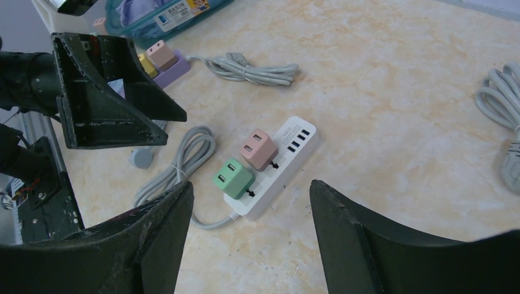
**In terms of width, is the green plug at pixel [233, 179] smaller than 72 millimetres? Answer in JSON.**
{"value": true}

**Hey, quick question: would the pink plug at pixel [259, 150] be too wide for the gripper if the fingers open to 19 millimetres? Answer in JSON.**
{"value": true}

